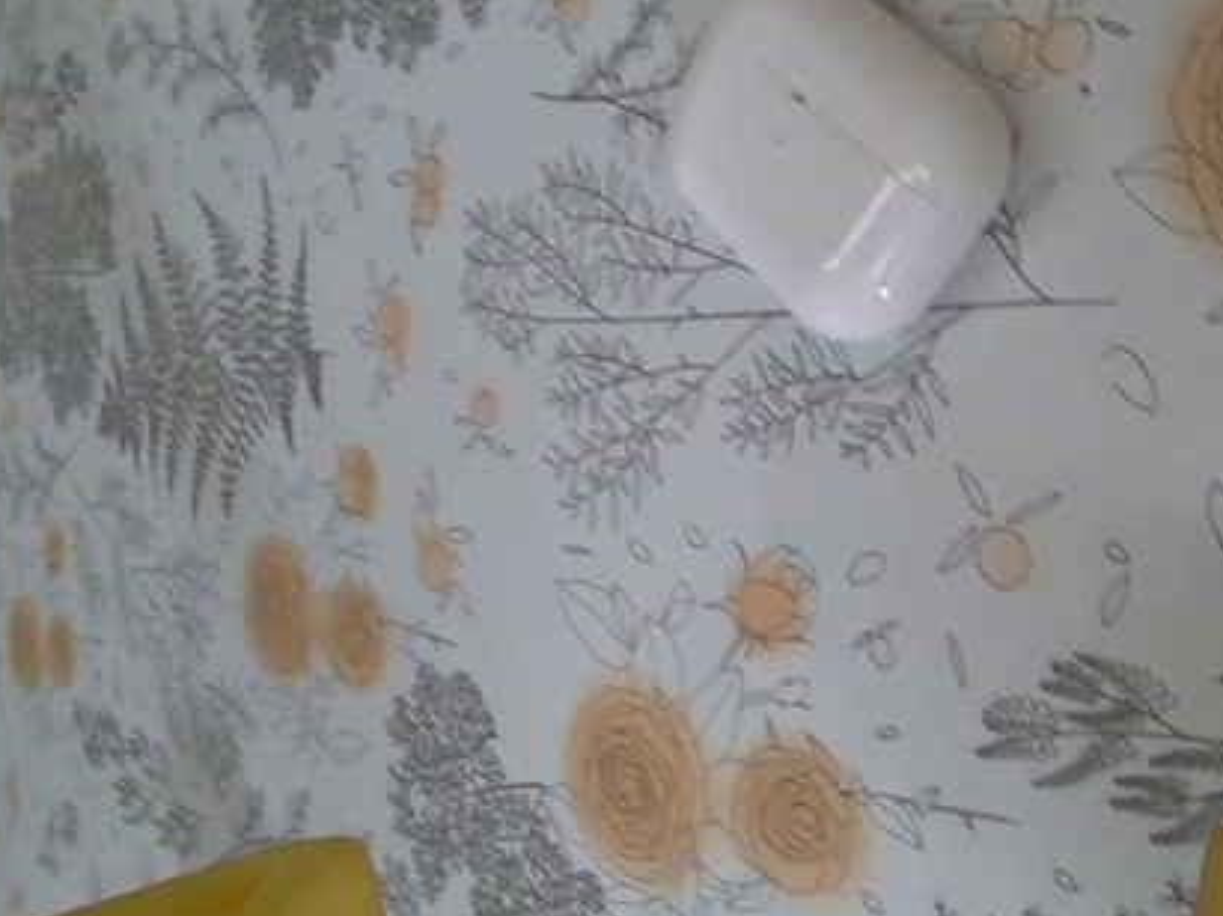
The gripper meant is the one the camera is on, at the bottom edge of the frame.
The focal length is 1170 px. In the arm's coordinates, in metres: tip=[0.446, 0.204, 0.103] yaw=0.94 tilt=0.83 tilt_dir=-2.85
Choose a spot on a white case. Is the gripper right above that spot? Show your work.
White case: at (843, 147)
Spot straight below the gripper: (1200, 712)
Offset right in the picture ~ -0.041 m
Offset up in the picture ~ 0.082 m
Picture right, in the arm's axes = (cos(yaw), sin(yaw)) = (cos(0.94), sin(0.94)) = (0.590, 0.808)
Picture up, in the arm's axes = (-sin(yaw), cos(yaw)) = (-0.808, 0.590)
Move = offset right * picture right + offset up * picture up = -0.041 * (0.590, 0.808) + 0.082 * (-0.808, 0.590) = (-0.090, 0.015) m
Target = tip + move = (0.446, 0.204) + (-0.090, 0.015) = (0.356, 0.219) m
Length of the move = sqrt((-0.090)**2 + 0.015**2) = 0.091 m
Lined up (within 0.02 m)? 0.091 >= 0.02, so no
